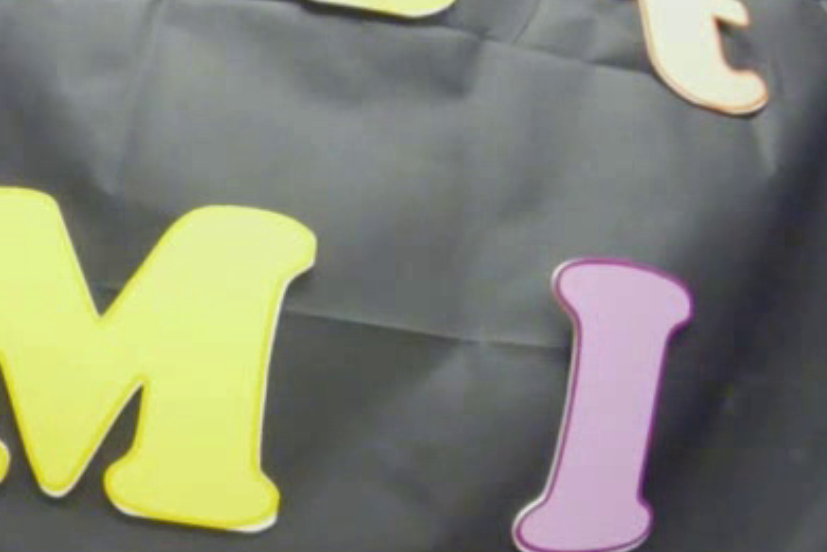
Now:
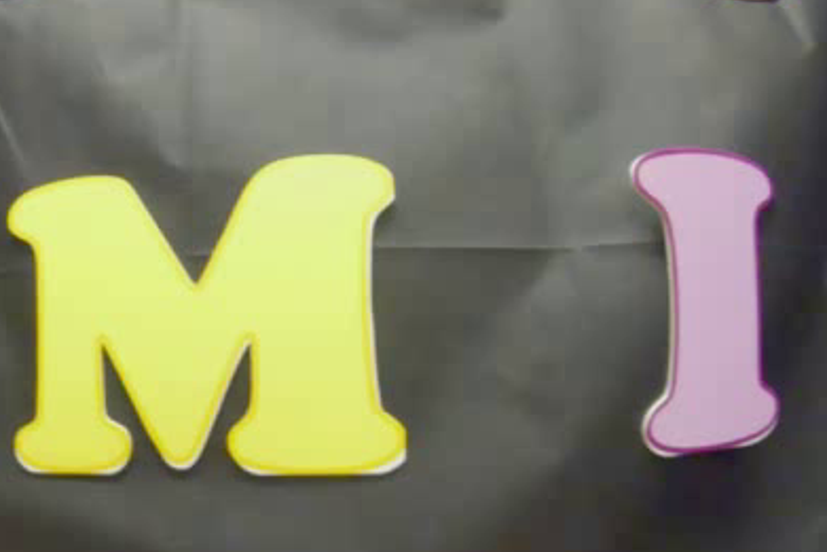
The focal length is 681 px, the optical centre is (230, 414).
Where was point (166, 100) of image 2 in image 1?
[113, 123]
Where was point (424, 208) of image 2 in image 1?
[340, 278]
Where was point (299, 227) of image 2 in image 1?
[213, 277]
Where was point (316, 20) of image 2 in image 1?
[281, 67]
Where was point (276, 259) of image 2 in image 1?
[183, 305]
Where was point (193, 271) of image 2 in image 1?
[100, 303]
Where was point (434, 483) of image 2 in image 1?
[301, 548]
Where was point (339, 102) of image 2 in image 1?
[283, 155]
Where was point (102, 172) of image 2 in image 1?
[33, 185]
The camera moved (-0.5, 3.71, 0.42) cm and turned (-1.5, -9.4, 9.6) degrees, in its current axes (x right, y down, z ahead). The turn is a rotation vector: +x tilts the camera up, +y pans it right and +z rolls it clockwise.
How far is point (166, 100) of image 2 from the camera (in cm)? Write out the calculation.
In image 1: (113, 123)
Lens distortion: too large to triangulate
Depth ≈ 74.8 cm
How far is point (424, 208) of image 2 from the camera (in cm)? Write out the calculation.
In image 1: (340, 278)
Lens distortion: too large to triangulate
Depth ≈ 69.7 cm
